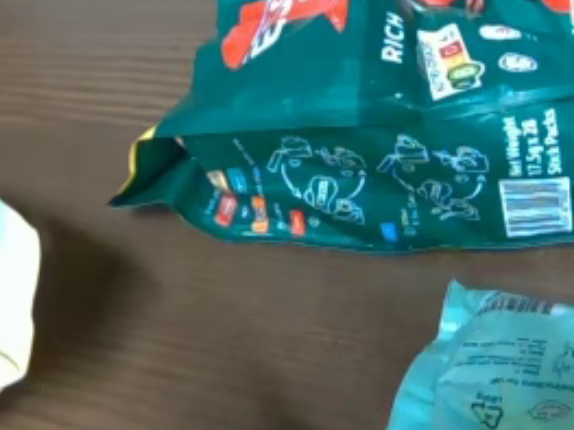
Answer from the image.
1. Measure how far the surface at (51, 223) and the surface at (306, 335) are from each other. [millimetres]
134 mm
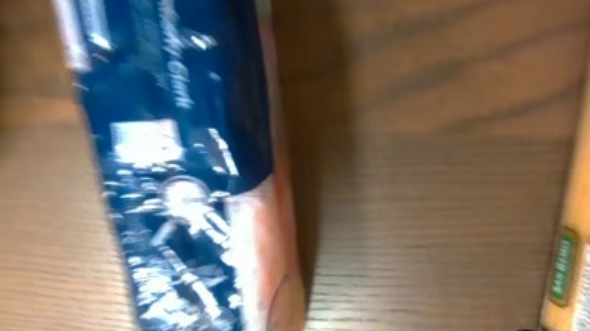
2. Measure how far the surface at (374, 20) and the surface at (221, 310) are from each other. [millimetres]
128 mm
